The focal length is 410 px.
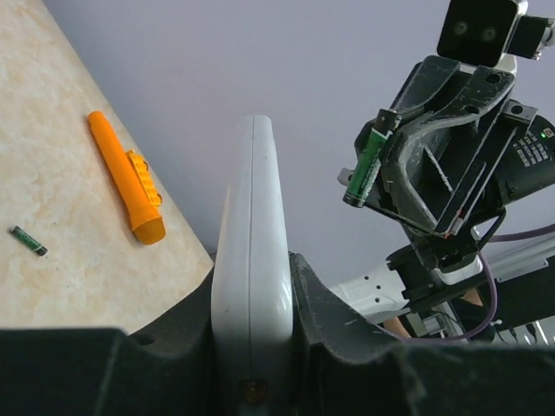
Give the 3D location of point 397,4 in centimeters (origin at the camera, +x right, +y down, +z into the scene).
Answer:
(20.8, -35.6, 71.2)

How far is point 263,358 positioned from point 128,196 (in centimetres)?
59.3

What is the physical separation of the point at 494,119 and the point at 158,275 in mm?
539

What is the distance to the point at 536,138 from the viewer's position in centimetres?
29.7

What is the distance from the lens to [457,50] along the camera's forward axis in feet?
0.896

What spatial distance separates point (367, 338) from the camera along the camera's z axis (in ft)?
0.266

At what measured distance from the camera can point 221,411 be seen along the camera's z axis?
90mm

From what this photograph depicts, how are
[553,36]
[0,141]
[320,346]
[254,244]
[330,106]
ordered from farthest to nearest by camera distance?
[330,106] > [0,141] > [553,36] > [254,244] > [320,346]

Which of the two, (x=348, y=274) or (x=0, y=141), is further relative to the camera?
(x=348, y=274)

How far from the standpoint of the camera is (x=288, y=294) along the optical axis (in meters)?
0.087

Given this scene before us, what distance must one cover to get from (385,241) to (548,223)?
1.071ft

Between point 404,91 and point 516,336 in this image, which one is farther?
point 516,336

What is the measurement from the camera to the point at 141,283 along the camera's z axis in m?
0.593

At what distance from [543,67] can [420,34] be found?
22.8cm

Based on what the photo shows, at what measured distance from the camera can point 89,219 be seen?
55.0 cm

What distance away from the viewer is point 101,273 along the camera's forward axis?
1.719 ft

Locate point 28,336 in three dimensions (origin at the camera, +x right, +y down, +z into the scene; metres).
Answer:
(-0.021, 0.011, 0.033)

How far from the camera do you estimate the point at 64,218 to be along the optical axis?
1.656ft

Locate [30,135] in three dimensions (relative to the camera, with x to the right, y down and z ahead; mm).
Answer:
(-325, -95, 518)

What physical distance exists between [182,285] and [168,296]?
5.7 centimetres

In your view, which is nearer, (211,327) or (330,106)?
(211,327)

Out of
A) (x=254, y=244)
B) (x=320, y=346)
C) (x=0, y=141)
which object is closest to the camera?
(x=320, y=346)

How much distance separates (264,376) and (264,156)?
0.263 ft
